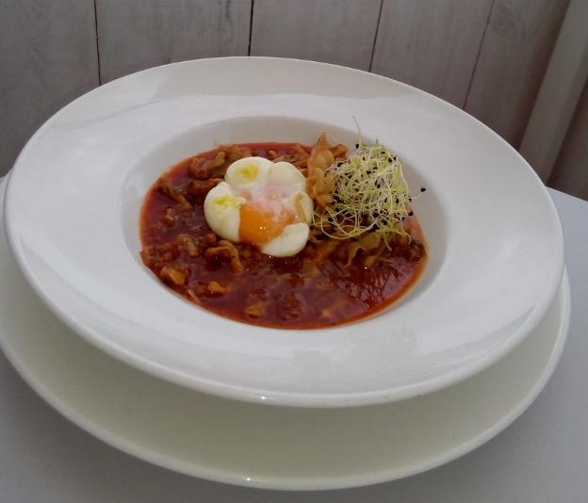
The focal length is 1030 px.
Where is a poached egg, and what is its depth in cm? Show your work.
Position in the image: (262, 206)
Edge pixels: (212, 188), (309, 223)
Span in pixels = sqrt((309 - 212)^2 + (223 - 188)^2) = 103 px
Actual span: about 5.5 cm
Depth = focal length * actual span / span in pixels = 1030 * 5.5 / 103 = 55.0 cm
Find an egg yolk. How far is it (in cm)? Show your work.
Position in the image: (262, 223)
Edge pixels: (239, 225), (293, 220)
Span in pixels = sqrt((293 - 239)^2 + (225 - 220)^2) = 54 px
Actual span: about 2.8 cm
Depth = focal length * actual span / span in pixels = 1030 * 2.8 / 54 = 53.4 cm
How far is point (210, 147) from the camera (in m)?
0.597
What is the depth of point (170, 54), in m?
0.723
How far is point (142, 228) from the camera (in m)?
0.539
